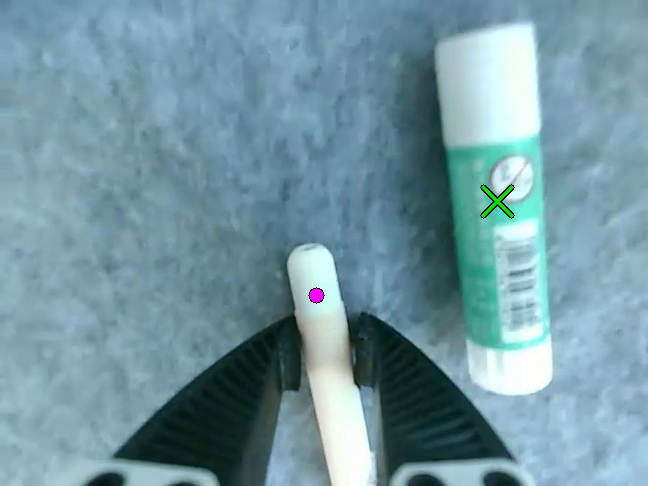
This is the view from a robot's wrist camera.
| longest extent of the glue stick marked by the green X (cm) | 8 |
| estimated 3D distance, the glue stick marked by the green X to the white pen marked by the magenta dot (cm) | 5 |
